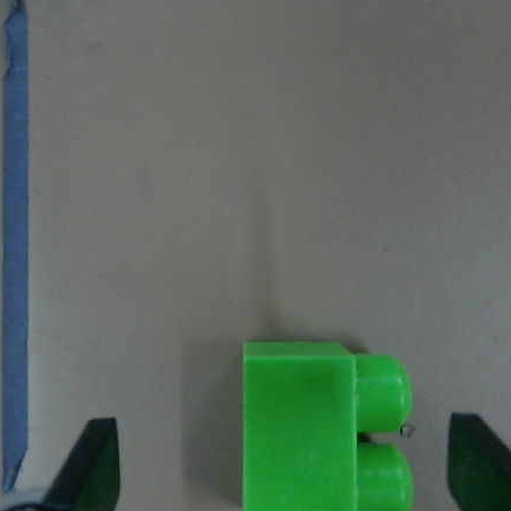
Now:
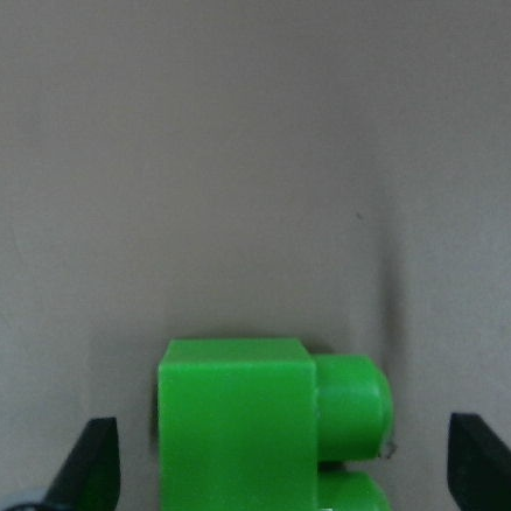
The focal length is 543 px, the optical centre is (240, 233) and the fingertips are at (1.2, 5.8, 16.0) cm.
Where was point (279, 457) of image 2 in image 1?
[329, 427]
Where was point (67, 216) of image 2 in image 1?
[168, 248]
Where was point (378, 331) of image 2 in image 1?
[401, 337]
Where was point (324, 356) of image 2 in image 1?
[361, 354]
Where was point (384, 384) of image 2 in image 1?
[405, 375]
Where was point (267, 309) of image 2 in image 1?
[317, 319]
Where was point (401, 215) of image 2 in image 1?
[418, 249]
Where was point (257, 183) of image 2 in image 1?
[309, 224]
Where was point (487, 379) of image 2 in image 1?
[484, 376]
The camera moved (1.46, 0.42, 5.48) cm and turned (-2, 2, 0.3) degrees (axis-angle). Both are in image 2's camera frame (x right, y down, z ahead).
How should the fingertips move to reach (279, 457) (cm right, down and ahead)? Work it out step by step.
In image 1: (329, 427)
Lens distortion: small
Corrected for the turn = (329, 427) rotated by (2, -2, -0.3) degrees = (310, 405)
Parallax in y = 405 - 457 = -52 px
Pixels from centre = 405 - 233 = 172 px
Depth = (focal length × move down - pixels from centre × move ahead) / parallax = (543 × 0.42 - 172 × 5.48) / (-52) = (228.06 - 942.56) / (-52) = -714.5 / (-52) = 13.7 cm
Right of the camera = (x - centre x) × depth / focal length = (279 - 240) × 13.7 / 543 = 1.0 cm
Down from the camera = (y - centre y) × depth / focal length = (457 - 233) × 13.7 / 543 = 5.7 cm
From the fingertips = (right, down, depth) - fingertips = (1.0, 5.7, 13.7) - (1.2, 5.8, 16.0) = (-0.2, -0.1, -2.3) cm
Between the fingers? yes
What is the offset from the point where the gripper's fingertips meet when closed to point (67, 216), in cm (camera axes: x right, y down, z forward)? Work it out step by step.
In image 1: (168, 248)
Lens distortion: small
Corrected for the turn = (168, 248) rotated by (2, -2, -0.3) degrees = (149, 229)
Parallax in x = 149 - 67 = 82 px
Pixels from centre = 149 - 240 = -91 px
Depth = (focal length × move right - pixels from centre × move ahead) / parallax = (543 × 1.46 - (-91) × 5.48) / 82 = (792.78 - (-498.68)) / 82 = 1291.46 / 82 = 15.7 cm
Right of the camera = (x - centre x) × depth / focal length = (67 - 240) × 15.7 / 543 = -5.0 cm
Down from the camera = (y - centre y) × depth / focal length = (216 - 233) × 15.7 / 543 = -0.5 cm
From the fingertips = (right, down, depth) - fingertips = (-5.0, -0.5, 15.7) - (1.2, 5.8, 16.0) = (-6.2, -6.3, -0.3) cm
Between the fingers? no
